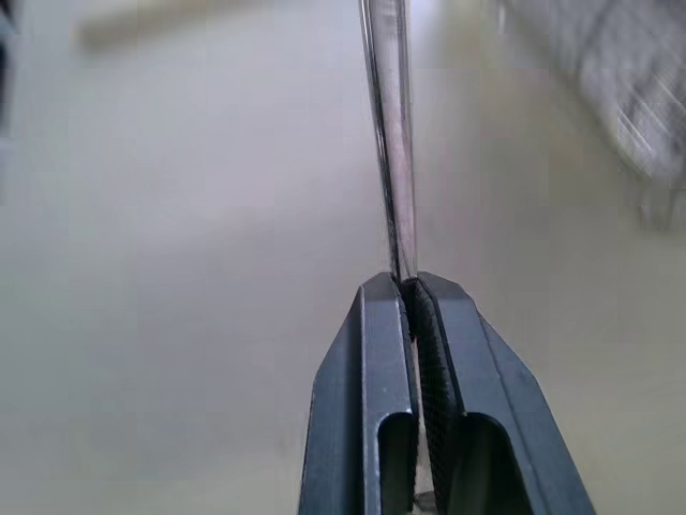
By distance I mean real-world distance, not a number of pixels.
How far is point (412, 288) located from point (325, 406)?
35 mm

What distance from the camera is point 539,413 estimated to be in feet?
0.199

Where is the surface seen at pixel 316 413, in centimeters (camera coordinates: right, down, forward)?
(-0.3, 2.3, 6.1)

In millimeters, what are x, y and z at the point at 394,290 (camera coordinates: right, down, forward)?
(11, 7, 82)

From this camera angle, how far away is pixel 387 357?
66mm

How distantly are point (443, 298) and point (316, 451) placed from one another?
0.035 m

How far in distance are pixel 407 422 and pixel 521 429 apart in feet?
0.052

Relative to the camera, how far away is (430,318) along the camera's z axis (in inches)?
2.94

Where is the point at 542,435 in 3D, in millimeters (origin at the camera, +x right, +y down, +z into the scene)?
(29, 25, 59)

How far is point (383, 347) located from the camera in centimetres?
6.8

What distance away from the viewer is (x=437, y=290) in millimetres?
81

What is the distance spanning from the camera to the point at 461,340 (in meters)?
0.069

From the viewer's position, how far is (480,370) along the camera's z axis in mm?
64

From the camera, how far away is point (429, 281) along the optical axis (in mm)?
85

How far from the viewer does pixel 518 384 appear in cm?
6.3
